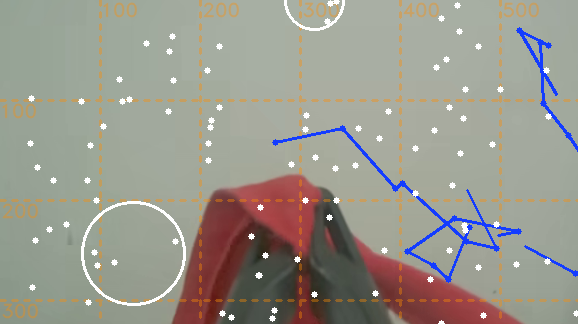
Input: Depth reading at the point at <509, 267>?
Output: about 552 millimeters
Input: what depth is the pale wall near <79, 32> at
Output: about 312 millimeters
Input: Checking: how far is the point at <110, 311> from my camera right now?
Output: about 359 millimeters
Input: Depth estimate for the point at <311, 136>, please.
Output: about 398 millimeters
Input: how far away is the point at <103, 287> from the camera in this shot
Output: about 353 millimeters
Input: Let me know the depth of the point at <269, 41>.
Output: about 367 millimeters
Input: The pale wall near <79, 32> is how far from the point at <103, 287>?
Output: about 212 millimeters
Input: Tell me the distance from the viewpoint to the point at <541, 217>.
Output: about 547 millimeters
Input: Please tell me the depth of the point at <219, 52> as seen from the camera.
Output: about 353 millimeters
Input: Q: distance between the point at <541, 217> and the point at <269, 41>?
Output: about 435 millimeters
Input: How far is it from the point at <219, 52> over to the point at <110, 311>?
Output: about 248 millimeters
